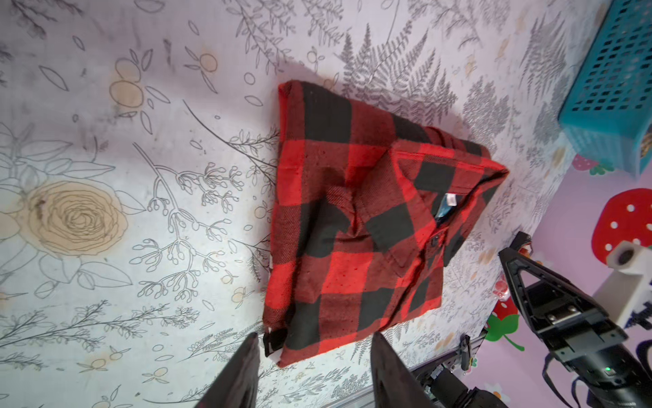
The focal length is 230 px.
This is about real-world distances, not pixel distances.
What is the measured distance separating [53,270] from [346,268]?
171mm

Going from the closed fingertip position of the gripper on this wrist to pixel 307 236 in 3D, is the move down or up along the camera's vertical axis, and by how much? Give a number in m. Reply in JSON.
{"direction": "up", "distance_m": 0.034}

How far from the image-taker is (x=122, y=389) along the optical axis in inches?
6.28

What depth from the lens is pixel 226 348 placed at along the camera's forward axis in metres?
0.20

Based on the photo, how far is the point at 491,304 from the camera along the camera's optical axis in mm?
608

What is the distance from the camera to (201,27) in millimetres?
118

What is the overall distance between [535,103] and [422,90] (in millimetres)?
269

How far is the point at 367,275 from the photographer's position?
18.9 centimetres

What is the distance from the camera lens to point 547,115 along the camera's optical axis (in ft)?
1.25

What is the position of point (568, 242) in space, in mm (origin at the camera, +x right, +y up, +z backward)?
(638, -75, -581)

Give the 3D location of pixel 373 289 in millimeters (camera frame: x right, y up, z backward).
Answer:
(47, -63, -197)

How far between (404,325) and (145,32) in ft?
1.38

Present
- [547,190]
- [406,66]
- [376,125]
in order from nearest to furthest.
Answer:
[376,125] → [406,66] → [547,190]

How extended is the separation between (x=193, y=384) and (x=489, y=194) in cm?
31.8

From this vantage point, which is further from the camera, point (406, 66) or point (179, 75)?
point (406, 66)

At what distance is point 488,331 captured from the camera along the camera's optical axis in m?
0.68

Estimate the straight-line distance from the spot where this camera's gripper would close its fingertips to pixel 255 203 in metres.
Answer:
0.10

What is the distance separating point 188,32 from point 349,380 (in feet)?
1.31

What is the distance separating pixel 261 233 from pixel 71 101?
0.385 feet

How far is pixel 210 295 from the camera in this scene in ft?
0.56

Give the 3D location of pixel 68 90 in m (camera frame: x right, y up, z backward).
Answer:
(-0.111, 0.050, -0.101)

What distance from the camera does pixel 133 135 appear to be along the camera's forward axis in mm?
118

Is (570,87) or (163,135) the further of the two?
(570,87)

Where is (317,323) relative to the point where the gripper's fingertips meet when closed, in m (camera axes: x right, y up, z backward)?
(0.000, -0.030, -0.081)

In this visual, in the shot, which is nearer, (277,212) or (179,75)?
(179,75)

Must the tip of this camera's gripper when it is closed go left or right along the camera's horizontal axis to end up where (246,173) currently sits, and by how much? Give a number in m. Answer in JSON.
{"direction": "left", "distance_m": 0.049}

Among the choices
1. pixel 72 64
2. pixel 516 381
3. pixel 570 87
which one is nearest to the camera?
pixel 72 64
